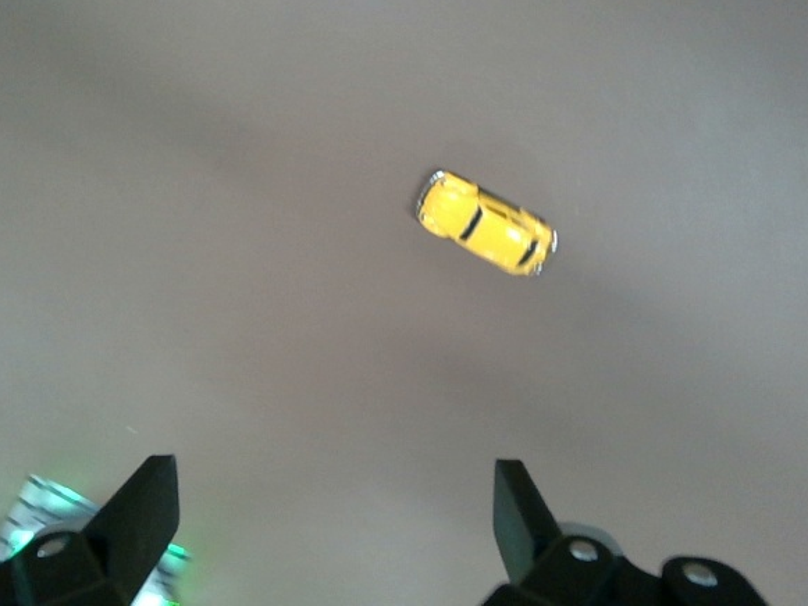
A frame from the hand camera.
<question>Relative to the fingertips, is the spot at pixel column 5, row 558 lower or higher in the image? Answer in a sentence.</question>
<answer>In the image, the spot at pixel column 5, row 558 appears lower than the fingertips.</answer>
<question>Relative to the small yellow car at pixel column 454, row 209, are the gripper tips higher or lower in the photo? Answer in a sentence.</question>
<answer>In the photo, the gripper tips appear lower than the small yellow car at pixel column 454, row 209.</answer>
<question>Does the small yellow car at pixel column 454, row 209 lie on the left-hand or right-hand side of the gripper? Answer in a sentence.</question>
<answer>The side of the gripper that the small yellow car at pixel column 454, row 209 is on is the right.</answer>
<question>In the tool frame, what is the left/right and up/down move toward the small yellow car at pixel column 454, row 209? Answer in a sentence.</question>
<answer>The alignment correction needed for the small yellow car at pixel column 454, row 209 in the gripper's own frame is 72 millimetres right and 80 millimetres up.</answer>
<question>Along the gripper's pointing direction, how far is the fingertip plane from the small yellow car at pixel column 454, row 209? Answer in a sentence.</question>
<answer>Counting only the direction the gripper points, the small yellow car at pixel column 454, row 209 is ahead of the jaw tips by 252 millimetres.</answer>
